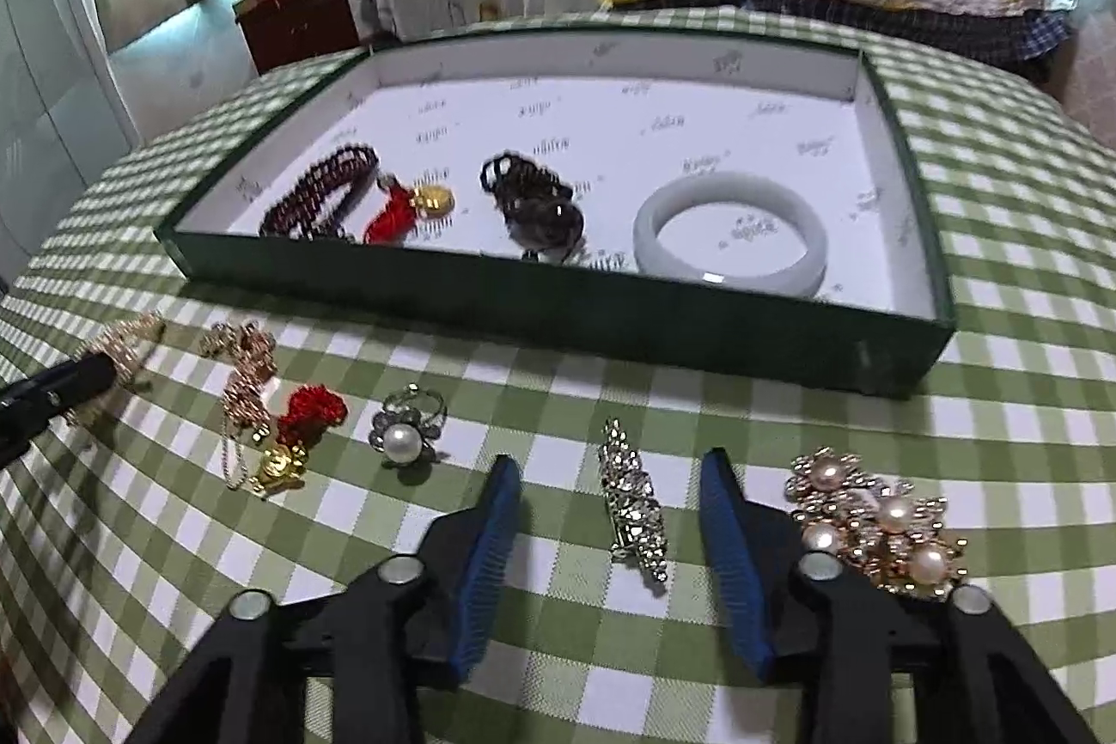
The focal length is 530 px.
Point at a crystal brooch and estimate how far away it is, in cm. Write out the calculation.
Location: (634, 502)
Endpoints: (605, 507), (658, 500)
Span in the image = √((658 - 605)² + (507 - 500)²) = 53 px
Actual span ≈ 1.3 cm
Distance = focal length × actual span / span in the image = 530 × 1.3 / 53 = 13.0 cm
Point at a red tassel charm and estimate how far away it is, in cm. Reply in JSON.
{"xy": [301, 429], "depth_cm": 14.3}
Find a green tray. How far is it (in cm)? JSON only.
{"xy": [538, 300], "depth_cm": 14.7}
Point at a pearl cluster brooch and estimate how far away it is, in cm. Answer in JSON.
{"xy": [877, 527], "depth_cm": 10.5}
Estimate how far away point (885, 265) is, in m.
0.17
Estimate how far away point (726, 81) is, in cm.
27.4
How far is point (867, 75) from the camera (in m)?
0.23
